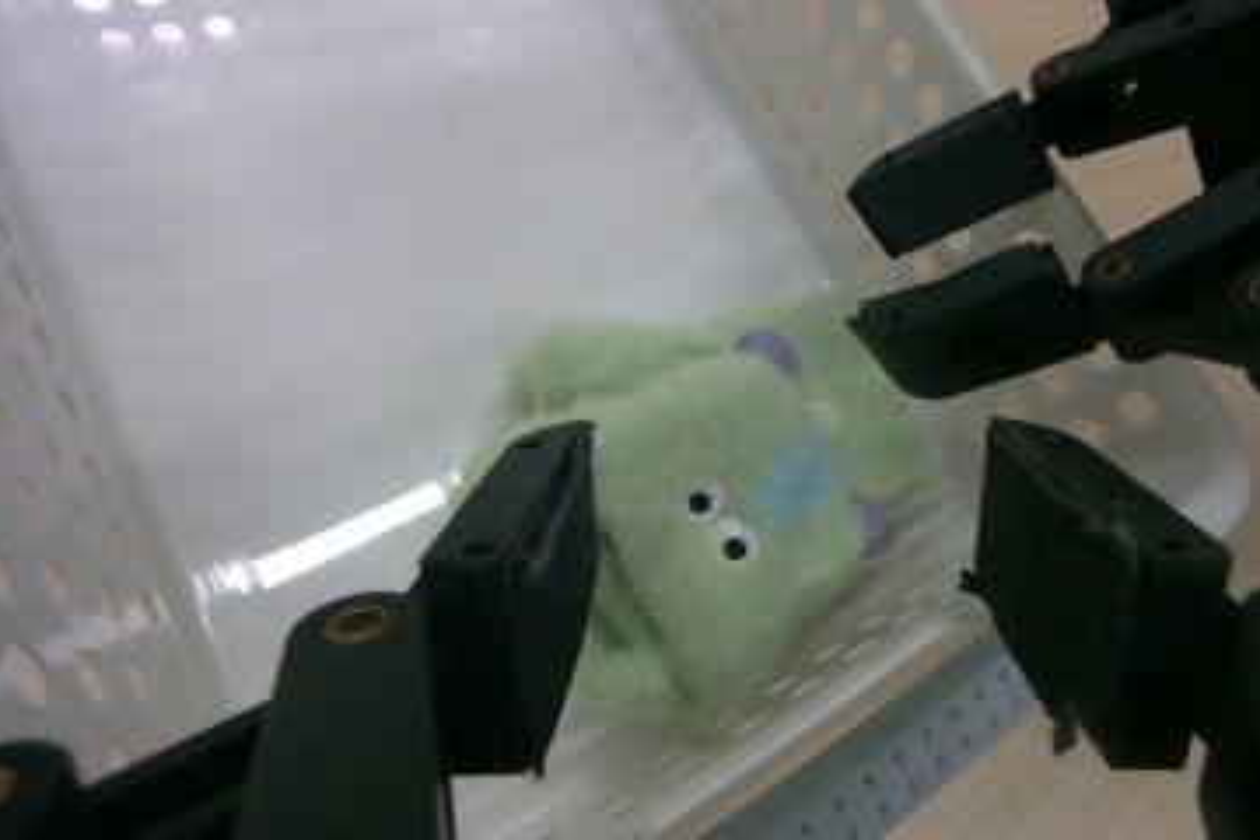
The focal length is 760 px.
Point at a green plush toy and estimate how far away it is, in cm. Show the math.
Position in the image: (761, 449)
Edge pixels: (680, 331), (777, 653)
Span in the image = √((777 - 680)² + (653 - 331)²) = 336 px
Real span ≈ 7.5 cm
Distance from the camera = focal length · real span / span in the image = 760 · 7.5 / 336 = 17.0 cm
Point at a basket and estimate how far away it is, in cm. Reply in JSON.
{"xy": [327, 187], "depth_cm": 21.0}
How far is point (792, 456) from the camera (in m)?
0.162
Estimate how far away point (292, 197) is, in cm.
20.6
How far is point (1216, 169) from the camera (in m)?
0.148
